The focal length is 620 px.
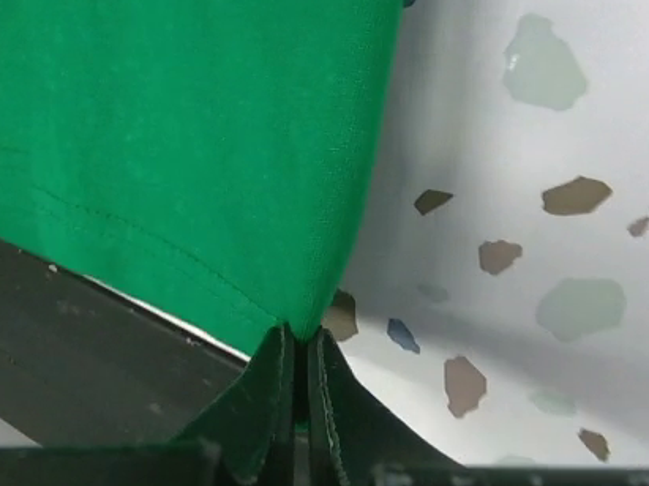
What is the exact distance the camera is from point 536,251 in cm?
14.5

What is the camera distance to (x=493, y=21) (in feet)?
0.423

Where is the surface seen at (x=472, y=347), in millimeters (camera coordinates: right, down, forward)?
(39, 28, 164)

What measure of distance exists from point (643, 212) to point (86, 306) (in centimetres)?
19.0

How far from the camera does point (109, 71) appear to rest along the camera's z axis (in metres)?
0.173

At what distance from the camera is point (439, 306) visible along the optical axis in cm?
16.3

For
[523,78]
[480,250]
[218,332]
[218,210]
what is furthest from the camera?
[218,332]

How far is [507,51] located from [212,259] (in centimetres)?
9.9

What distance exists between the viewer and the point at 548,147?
0.440 feet

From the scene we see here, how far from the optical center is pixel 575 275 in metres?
0.143

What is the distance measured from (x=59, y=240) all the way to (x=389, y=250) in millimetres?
117

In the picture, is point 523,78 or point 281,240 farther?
point 281,240

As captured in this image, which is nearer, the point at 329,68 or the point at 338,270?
the point at 329,68

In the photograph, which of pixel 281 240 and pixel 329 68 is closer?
pixel 329 68

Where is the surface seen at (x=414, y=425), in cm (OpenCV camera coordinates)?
(2.7, 5.5, 18.5)

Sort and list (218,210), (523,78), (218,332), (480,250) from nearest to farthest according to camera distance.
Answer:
(523,78), (480,250), (218,210), (218,332)

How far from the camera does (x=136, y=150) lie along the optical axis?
0.180 metres

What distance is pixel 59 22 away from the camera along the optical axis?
0.175 metres

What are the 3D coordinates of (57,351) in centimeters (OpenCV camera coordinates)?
(-11.1, 4.5, 25.3)

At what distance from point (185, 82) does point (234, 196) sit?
3.2 cm

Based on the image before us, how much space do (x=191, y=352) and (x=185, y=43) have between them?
0.107 m

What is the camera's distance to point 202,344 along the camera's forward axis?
213 mm
